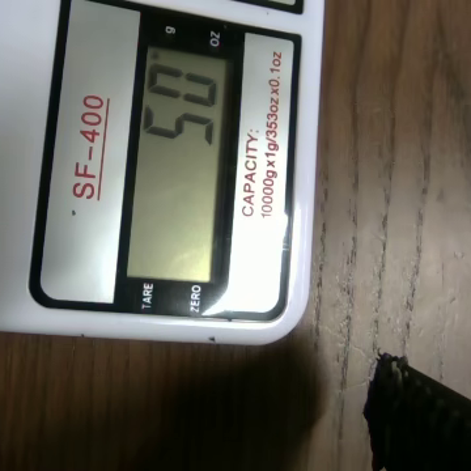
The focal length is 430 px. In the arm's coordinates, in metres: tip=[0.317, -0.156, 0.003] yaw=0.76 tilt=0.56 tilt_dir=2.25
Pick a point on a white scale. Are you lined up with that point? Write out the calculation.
White scale: at (35, 158)
Spot straight below the gripper: (168, 372)
Offset right in the picture ≈ -0.030 m
Offset up in the picture ≈ 0.049 m
Picture right, in the arm's axes = (cos(yaw), sin(yaw)) = (cos(0.76), sin(0.76)) = (0.725, 0.689)
Picture up, in the arm's axes = (-sin(yaw), cos(yaw)) = (-0.689, 0.725)
Move = offset right × picture right + offset up × picture up = -0.030 × (0.725, 0.689) + 0.049 × (-0.689, 0.725) = (-0.056, 0.015) m
New position = tip + move = (0.317, -0.156) + (-0.056, 0.015) = (0.261, -0.141) m
Distance to move = √((-0.056)² + 0.015²) = 0.058 m
Lined up (within 0.02 m)? 0.058 ≥ 0.02, so no
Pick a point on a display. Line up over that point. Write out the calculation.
Display: at (187, 77)
Spot straight below the gripper: (168, 372)
Offset right in the picture ≈ 0.003 m
Offset up in the picture ≈ 0.070 m
Picture right, in the arm's axes = (cos(yaw), sin(yaw)) = (cos(0.76), sin(0.76)) = (0.725, 0.689)
Picture up, in the arm's axes = (-sin(yaw), cos(yaw)) = (-0.689, 0.725)
Move = offset right × picture right + offset up × picture up = 0.003 × (0.725, 0.689) + 0.070 × (-0.689, 0.725) = (-0.046, 0.053) m
New position = tip + move = (0.317, -0.156) + (-0.046, 0.053) = (0.271, -0.103) m
Distance to move = √((-0.046)² + 0.053²) = 0.070 m
Lined up to begin with (within 0.02 m)? 0.070 ≥ 0.02, so no
